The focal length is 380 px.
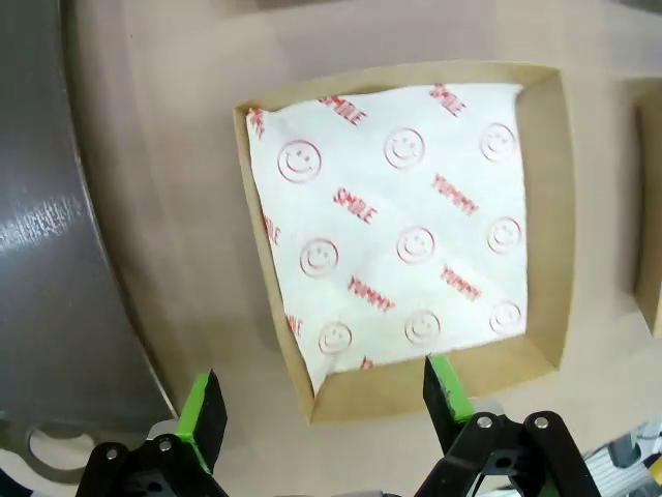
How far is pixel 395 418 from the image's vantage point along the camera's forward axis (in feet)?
0.679

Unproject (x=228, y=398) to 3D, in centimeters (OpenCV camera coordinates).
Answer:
(-5.5, 8.1, 20.0)

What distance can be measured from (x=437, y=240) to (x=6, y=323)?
272 mm

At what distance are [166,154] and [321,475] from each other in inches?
8.48

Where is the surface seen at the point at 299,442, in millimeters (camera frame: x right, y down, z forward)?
(-15, 115, 211)

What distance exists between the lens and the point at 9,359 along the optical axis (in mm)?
193

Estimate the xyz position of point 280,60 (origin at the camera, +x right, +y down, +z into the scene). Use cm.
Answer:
(-1.9, -8.5, 14.8)

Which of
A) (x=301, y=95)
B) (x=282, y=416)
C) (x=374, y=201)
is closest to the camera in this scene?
(x=301, y=95)

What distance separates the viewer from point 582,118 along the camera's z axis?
0.155 meters

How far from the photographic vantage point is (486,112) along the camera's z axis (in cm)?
15.3

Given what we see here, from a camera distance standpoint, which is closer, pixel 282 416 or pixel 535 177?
pixel 535 177

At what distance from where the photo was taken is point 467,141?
158 mm

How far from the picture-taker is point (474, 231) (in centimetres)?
17.3

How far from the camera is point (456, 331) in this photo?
189 millimetres

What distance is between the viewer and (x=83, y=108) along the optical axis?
149 millimetres

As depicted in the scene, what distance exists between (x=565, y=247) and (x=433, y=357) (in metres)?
0.085

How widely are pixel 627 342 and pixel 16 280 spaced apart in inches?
16.00

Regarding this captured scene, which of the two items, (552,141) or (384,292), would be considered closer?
(552,141)

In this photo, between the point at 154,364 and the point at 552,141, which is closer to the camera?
the point at 552,141

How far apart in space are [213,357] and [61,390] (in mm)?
125

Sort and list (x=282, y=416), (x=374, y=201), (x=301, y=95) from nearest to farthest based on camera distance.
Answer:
(x=301, y=95)
(x=374, y=201)
(x=282, y=416)

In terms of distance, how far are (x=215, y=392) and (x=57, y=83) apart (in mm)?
169

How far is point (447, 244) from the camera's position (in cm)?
17.5
